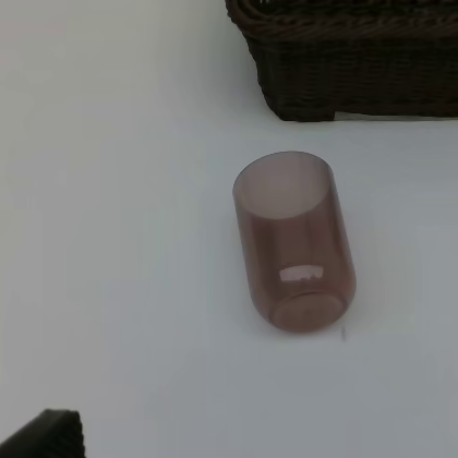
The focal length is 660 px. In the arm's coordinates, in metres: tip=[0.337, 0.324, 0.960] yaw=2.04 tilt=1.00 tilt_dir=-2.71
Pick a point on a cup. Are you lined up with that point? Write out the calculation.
Cup: pixel (294, 246)
Going straight down, the gripper lands: below the image
Offset right in the image: about 0.019 m
Offset up in the image: about 0.189 m
Image right, in the arm's axes = (cos(yaw), sin(yaw)) = (cos(2.04), sin(2.04)) = (-0.452, 0.892)
Image up, in the arm's axes = (-sin(yaw), cos(yaw)) = (-0.892, -0.452)
Move = offset right * image right + offset up * image up = 0.019 * (-0.452, 0.892) + 0.189 * (-0.892, -0.452) = (-0.177, -0.068) m
Target = tip + move = (0.337, 0.324) + (-0.177, -0.068) = (0.160, 0.256) m
Distance to move = sqrt((-0.177)^2 + (-0.068)^2) = 0.190 m
Lined up (within 0.02 m)? 0.190 >= 0.02, so no
